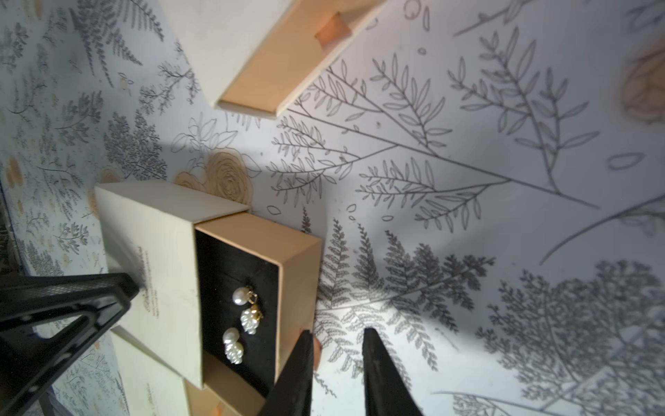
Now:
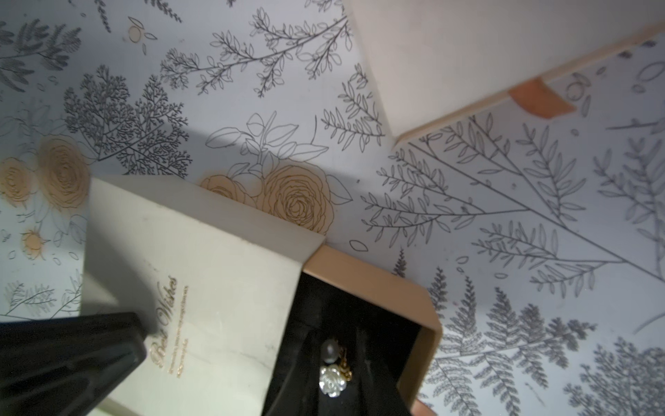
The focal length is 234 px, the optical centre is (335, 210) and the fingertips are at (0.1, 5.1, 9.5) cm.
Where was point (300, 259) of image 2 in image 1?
[193, 220]
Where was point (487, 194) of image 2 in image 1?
[357, 139]
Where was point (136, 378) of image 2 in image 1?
[139, 320]
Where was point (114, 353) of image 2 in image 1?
[102, 299]
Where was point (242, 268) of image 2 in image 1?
[166, 233]
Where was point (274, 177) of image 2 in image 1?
[211, 165]
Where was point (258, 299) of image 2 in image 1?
[178, 255]
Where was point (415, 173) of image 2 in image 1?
[298, 136]
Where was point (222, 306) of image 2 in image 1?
[164, 263]
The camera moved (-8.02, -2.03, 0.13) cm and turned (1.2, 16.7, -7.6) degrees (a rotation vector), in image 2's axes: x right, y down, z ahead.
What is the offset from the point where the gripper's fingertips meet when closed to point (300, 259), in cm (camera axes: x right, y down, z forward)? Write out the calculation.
Same point in image 1: (193, 220)
Lens distortion: small
Corrected for the turn = (193, 220) rotated by (-1.2, -16.7, 7.6) degrees = (75, 199)
Disparity in x = 75 - 300 = -225 px
Pixels from centre = 75 - 335 = -260 px
Depth = (focal length · move right - pixels from centre · move ahead) / disparity = (234 · (-8.02) - (-260) · 0.13) / (-225) = (-1876.68 - (-33.8)) / (-225) = -1842.88 / (-225) = 8.2 cm
Right of the camera = (x - centre x) · depth / focal length = (300 - 335) · 8.2 / 234 = -1.2 cm
Down from the camera = (y - centre y) · depth / focal length = (259 - 210) · 8.2 / 234 = 1.7 cm
From the fingertips = (right, down, depth) - fingertips = (-1.2, 1.7, 8.2) - (0.1, 5.1, 9.5) = (-1.3, -3.4, -1.3) cm
Between the fingers? no
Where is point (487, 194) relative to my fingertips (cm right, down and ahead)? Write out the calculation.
Same point in image 1: (357, 139)
Lens distortion: small
Corrected for the turn = (357, 139) rotated by (-1.2, -16.7, 7.6) degrees = (297, 143)
Disparity in x = 297 - 487 = -190 px
Pixels from centre = 297 - 335 = -38 px
Depth = (focal length · move right - pixels from centre · move ahead) / disparity = (234 · (-8.02) - (-38) · 0.13) / (-190) = (-1876.68 - (-4.94)) / (-190) = -1871.74 / (-190) = 9.9 cm
Right of the camera = (x - centre x) · depth / focal length = (487 - 335) · 9.9 / 234 = 6.4 cm
Down from the camera = (y - centre y) · depth / focal length = (194 - 210) · 9.9 / 234 = -0.7 cm
From the fingertips = (right, down, depth) - fingertips = (6.4, -0.7, 9.9) - (0.1, 5.1, 9.5) = (6.3, -5.8, 0.4) cm
Between the fingers? no
